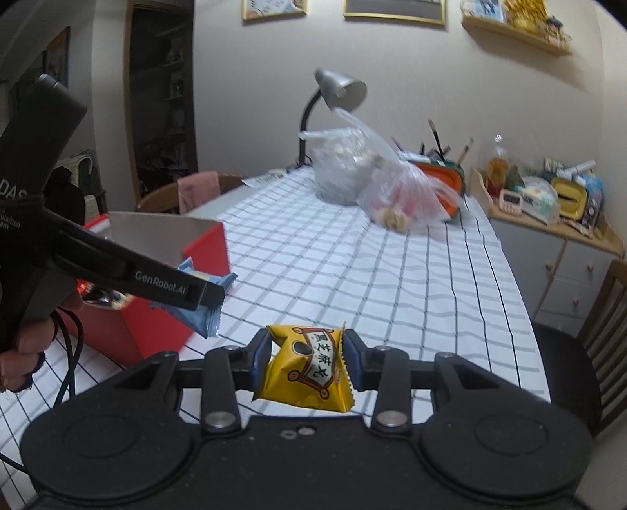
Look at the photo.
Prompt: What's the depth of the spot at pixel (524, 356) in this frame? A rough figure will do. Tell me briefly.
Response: Roughly 30 cm.

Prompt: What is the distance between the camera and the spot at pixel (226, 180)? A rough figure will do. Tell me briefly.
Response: Roughly 100 cm.

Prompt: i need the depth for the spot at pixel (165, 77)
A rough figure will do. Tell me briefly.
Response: Roughly 267 cm.

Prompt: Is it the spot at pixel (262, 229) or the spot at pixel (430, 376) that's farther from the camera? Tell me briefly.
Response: the spot at pixel (262, 229)

